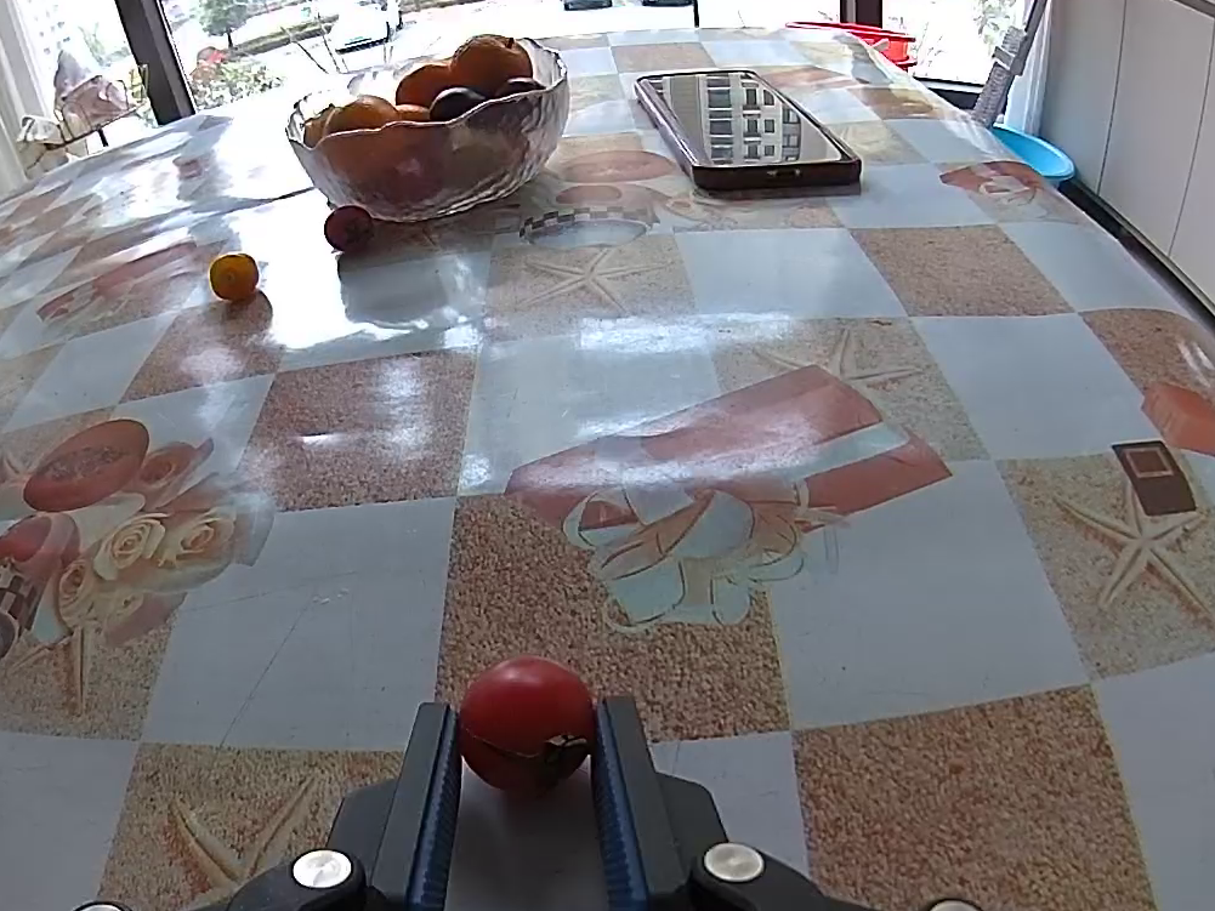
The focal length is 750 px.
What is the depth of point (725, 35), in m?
0.452
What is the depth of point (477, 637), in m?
0.148
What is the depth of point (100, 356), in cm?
26.5
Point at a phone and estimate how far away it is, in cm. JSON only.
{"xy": [744, 130], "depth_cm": 29.1}
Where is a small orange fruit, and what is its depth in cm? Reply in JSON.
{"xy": [234, 275], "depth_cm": 26.0}
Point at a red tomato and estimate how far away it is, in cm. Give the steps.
Location: (527, 723)
Edges: (527, 655), (527, 795)
Apparent span = 795 - 655 = 140 px
Real span ~ 2.3 cm
Depth = focal length * real span / apparent span = 750 * 2.3 / 140 = 12.3 cm
